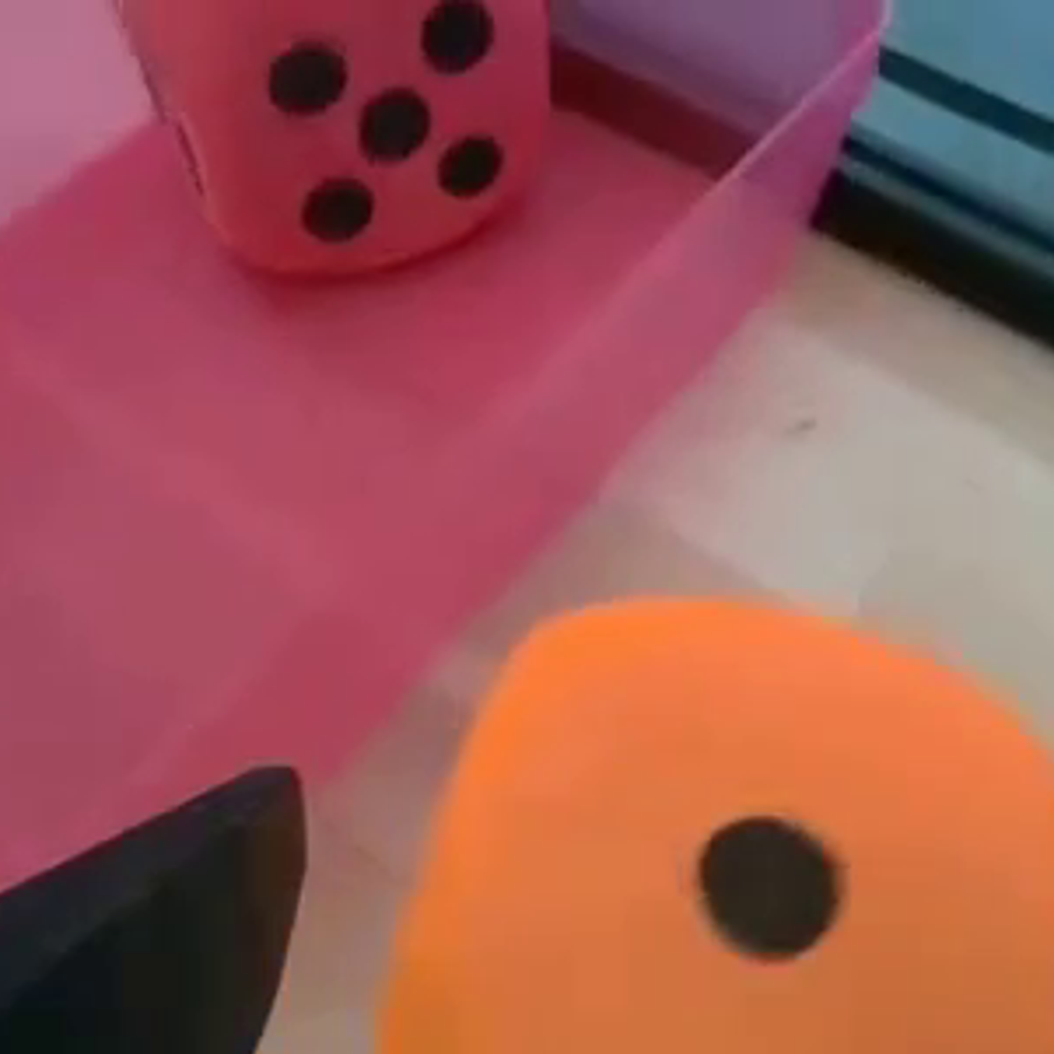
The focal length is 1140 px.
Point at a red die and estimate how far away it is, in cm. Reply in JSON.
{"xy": [358, 106], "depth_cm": 25.5}
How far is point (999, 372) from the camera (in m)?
0.286
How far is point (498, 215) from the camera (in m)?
0.304
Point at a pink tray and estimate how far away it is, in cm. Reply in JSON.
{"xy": [22, 512], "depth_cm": 24.7}
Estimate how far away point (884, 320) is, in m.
0.290
